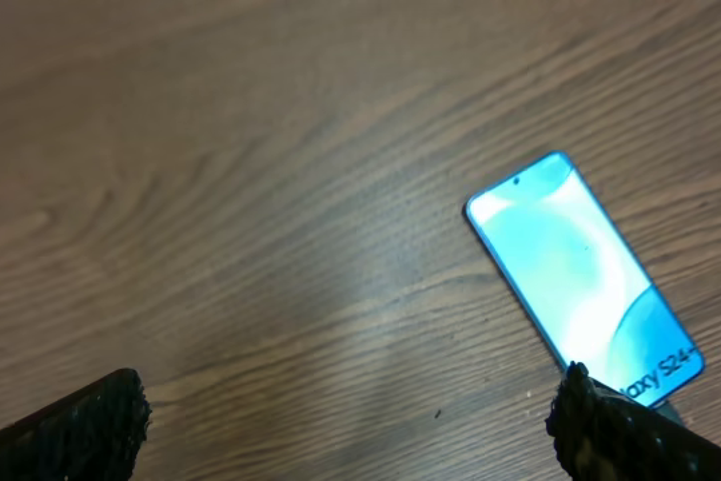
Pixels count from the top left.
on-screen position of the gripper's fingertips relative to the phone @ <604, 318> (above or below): Below
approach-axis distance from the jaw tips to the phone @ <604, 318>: 138 mm
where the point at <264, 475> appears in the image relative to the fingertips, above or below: Below
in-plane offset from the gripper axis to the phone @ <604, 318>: Right 146 mm, then down 80 mm
